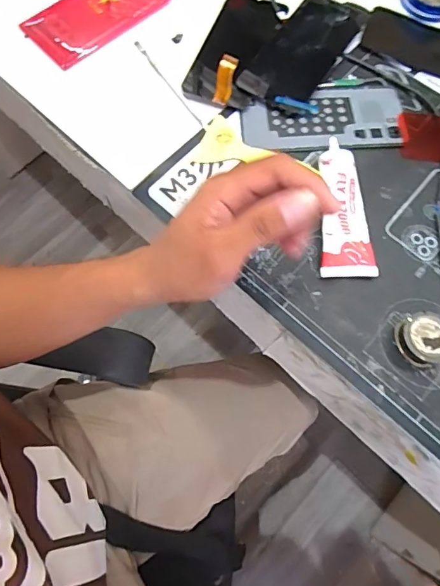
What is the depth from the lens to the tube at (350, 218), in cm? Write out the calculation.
Edge pixels: (335, 138), (337, 278)
Real span across the line of sight ≈ 12.3 cm
Span in pixels = √((337 - 335)² + (278 - 138)²) = 140 px
Focal length ≈ 440 px
Depth = focal length × real span / span in pixels = 440 × 12.3 / 140 = 38.7 cm
